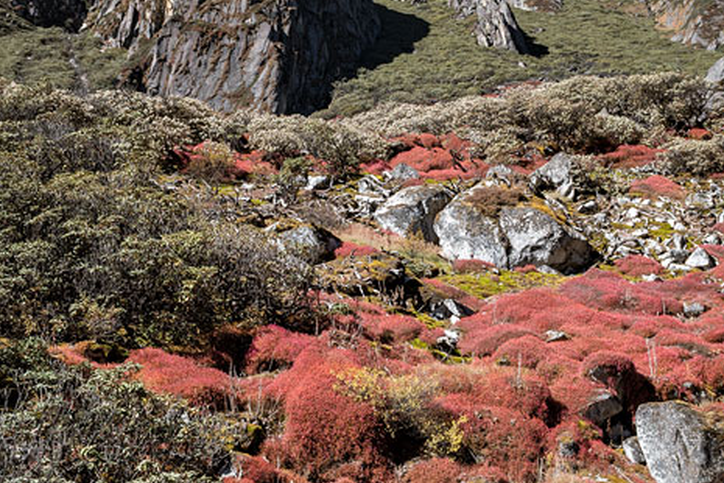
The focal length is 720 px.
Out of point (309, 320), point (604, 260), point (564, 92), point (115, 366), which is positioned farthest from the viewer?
point (564, 92)

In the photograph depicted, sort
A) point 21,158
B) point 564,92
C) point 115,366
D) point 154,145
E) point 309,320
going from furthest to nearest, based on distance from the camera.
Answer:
1. point 564,92
2. point 154,145
3. point 21,158
4. point 309,320
5. point 115,366

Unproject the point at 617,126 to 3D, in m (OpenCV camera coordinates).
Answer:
(17.89, -7.82, 51.02)

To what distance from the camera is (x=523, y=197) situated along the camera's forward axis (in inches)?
1551

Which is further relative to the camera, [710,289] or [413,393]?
[710,289]

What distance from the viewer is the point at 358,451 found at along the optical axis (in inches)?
631

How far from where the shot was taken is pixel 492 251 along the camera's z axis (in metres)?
33.9

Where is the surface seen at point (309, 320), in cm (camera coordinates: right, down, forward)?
(-171, 262, 2341)

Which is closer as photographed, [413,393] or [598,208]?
[413,393]

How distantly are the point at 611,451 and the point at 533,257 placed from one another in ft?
56.2

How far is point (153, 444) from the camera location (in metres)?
13.0

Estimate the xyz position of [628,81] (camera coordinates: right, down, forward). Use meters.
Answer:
(21.35, -12.54, 58.73)

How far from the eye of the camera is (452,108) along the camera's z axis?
59434 millimetres

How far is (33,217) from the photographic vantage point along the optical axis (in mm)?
23377

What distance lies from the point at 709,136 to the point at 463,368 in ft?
122

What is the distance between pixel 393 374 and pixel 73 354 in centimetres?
821

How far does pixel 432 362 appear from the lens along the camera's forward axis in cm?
2107

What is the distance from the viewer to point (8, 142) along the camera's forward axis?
1211 inches

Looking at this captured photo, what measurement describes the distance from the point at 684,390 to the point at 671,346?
304cm

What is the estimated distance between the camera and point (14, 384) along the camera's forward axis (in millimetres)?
15201

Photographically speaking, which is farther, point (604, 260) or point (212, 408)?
point (604, 260)

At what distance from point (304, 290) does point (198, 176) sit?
64.6ft

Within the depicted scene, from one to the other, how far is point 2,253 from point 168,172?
2245 cm
